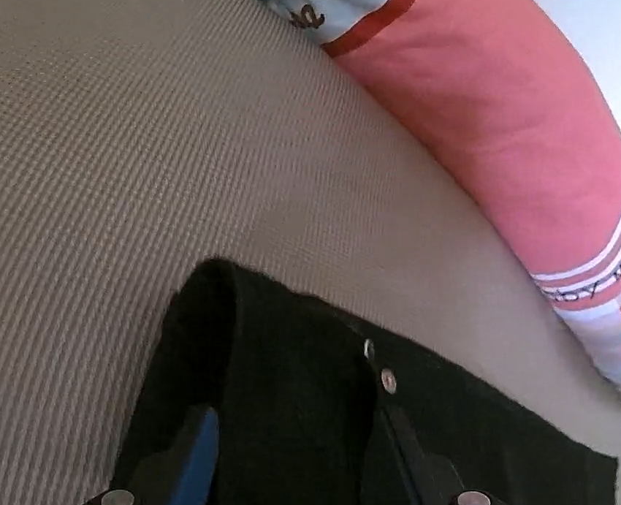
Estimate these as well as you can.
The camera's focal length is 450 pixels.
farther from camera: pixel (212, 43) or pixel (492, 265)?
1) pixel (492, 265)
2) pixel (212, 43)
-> 1
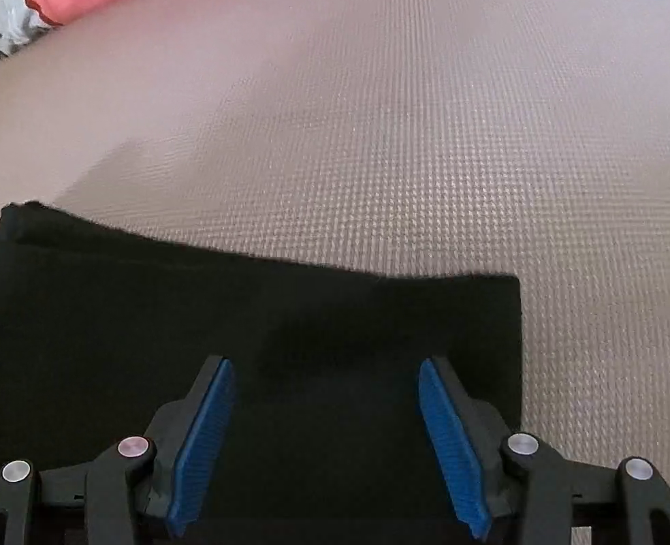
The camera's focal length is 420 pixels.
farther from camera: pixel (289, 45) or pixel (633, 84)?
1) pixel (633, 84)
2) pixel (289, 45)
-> 2
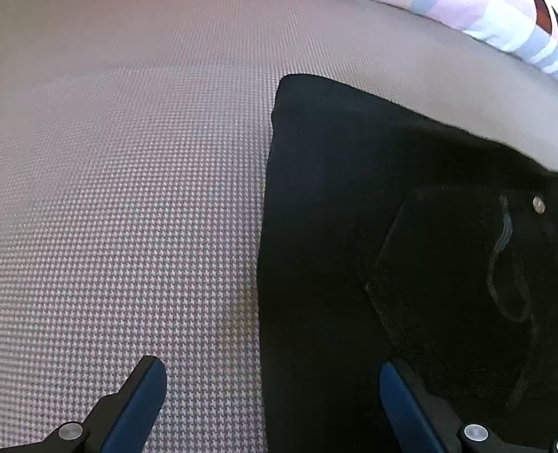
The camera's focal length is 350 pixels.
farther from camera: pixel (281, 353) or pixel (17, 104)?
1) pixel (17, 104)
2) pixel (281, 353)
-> 1
